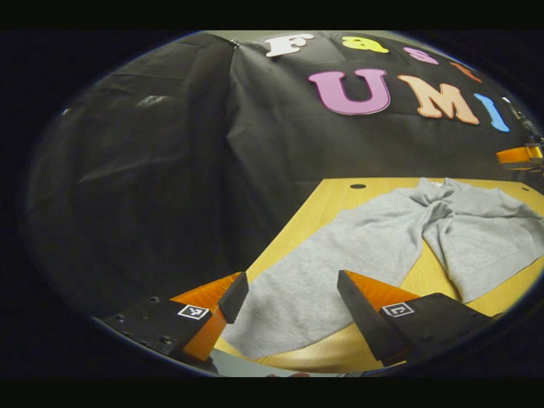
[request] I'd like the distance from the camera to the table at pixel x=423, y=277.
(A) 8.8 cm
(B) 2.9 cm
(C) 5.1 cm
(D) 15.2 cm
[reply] (D)
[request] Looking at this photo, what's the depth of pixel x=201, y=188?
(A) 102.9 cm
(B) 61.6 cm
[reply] (B)
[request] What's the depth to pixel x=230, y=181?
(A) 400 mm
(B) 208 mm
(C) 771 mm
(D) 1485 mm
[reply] (C)
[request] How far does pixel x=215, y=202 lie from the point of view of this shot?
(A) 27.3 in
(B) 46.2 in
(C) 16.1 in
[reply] (A)
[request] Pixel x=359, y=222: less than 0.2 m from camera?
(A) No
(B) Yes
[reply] (A)
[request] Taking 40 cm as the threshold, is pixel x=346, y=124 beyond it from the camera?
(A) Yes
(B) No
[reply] (A)
